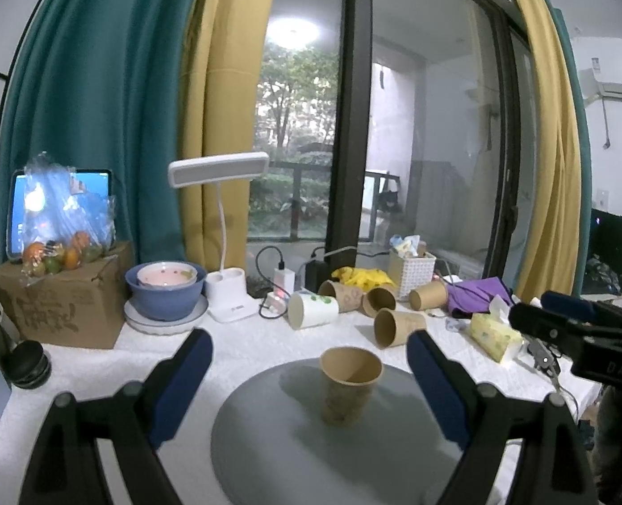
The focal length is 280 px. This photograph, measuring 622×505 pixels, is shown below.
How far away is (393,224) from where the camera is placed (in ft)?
2.737

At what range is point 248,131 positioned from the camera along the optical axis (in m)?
0.488

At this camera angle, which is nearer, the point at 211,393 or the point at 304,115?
the point at 211,393

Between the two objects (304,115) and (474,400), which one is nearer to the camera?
(474,400)

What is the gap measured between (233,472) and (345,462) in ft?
0.387

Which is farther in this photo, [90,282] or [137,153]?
[137,153]

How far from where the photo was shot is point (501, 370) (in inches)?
14.46

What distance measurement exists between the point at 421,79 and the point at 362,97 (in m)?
0.294

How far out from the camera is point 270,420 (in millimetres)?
281

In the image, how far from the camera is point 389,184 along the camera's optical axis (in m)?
0.783

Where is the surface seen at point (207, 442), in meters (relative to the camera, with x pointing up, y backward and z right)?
(-0.210, -0.234, -0.114)

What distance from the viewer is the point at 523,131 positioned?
91.3 cm

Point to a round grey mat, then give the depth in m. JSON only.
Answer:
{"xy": [291, 458], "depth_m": 0.228}

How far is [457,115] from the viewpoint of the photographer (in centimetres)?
82.3

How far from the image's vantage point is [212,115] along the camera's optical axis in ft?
1.440

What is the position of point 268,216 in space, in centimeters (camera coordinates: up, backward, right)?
(9.3, -69.9, -10.9)

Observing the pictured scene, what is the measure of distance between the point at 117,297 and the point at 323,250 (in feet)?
1.806

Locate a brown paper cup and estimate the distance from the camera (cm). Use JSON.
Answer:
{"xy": [349, 385], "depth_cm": 25.0}

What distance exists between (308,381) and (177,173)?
13.78 inches
